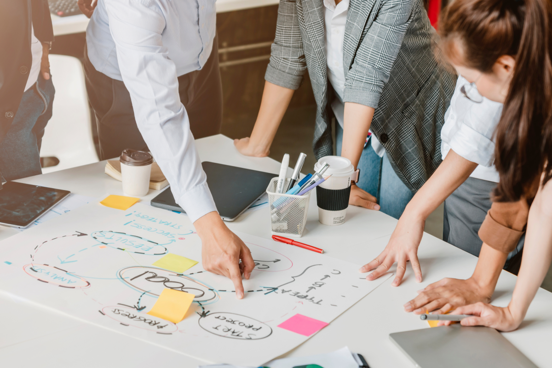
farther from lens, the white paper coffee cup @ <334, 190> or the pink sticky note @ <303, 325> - the white paper coffee cup
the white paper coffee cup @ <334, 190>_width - 0.08 meters
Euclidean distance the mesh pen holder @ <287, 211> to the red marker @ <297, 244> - 0.08 meters
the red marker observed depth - 1.47 meters
